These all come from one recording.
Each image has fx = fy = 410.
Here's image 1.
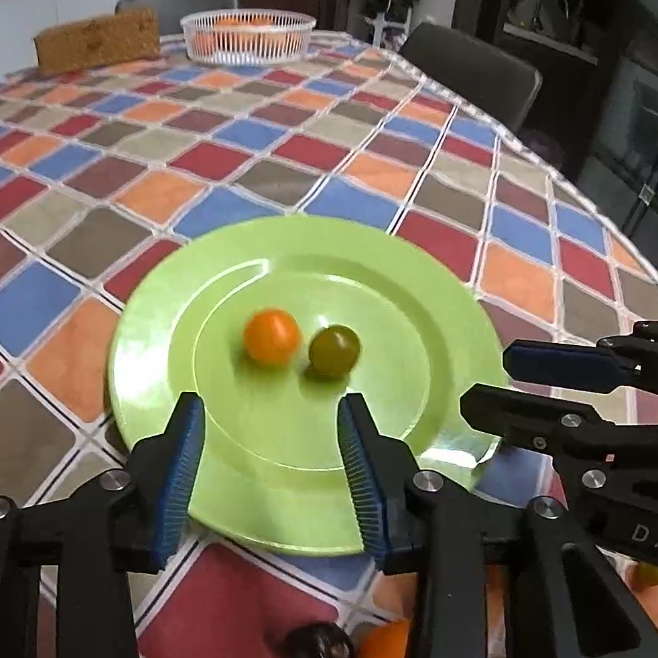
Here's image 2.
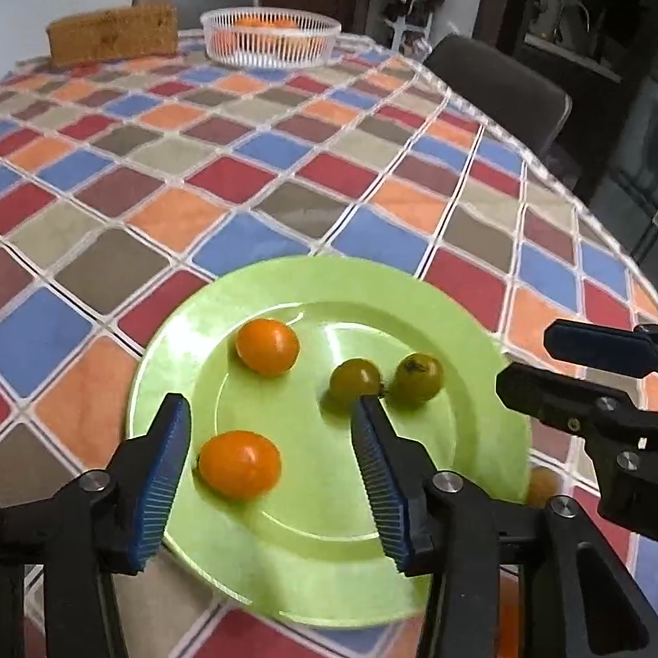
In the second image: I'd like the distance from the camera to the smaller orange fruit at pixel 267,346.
22 cm.
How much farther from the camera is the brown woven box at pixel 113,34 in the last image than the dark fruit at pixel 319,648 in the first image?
50 cm.
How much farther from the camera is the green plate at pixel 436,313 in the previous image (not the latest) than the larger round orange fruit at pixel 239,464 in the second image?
7 cm.
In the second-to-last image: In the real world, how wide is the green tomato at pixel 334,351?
3 cm.
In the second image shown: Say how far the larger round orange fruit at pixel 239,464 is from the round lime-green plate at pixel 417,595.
10 cm.
